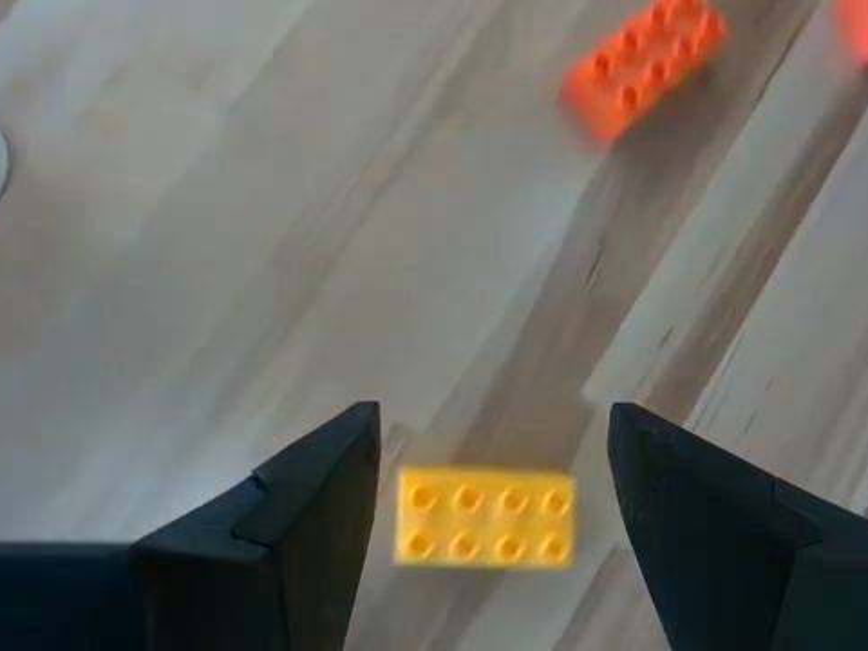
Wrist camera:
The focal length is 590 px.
To stop the yellow-orange block at (485,516) from being pushed sideways into the orange block at (669,38), which side of the yellow-orange block at (485,516) should a stopper go on, right or left, as the camera sees it?
right
A mislabeled point sits on the yellow-orange block at (485,516) although it was supposed to mark the orange block at (669,38). Is the mistake an offset to the left or right?
left
